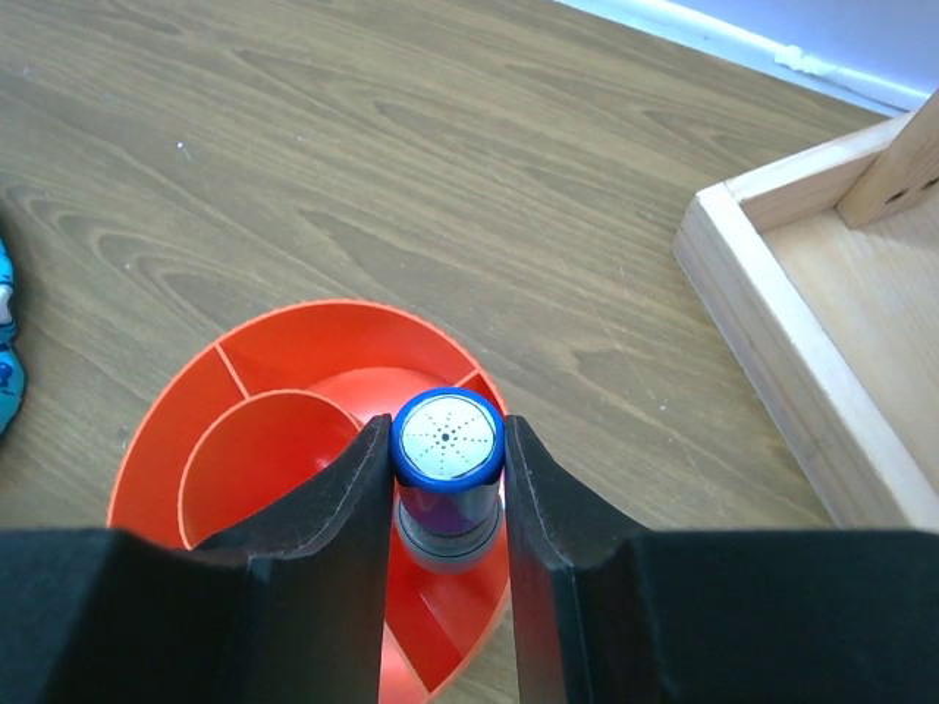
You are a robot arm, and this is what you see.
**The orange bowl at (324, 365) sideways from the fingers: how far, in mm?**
Left 58mm

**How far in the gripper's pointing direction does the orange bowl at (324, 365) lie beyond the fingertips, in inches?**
3.1in

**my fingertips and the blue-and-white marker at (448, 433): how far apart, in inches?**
0.7in

